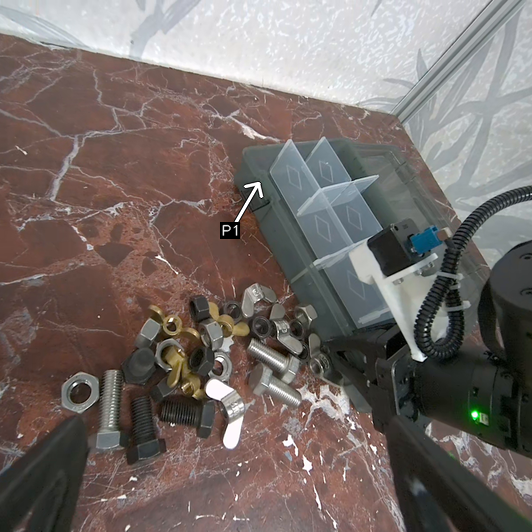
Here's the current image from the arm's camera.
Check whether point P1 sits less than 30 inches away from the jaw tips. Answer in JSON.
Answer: {"result": true}
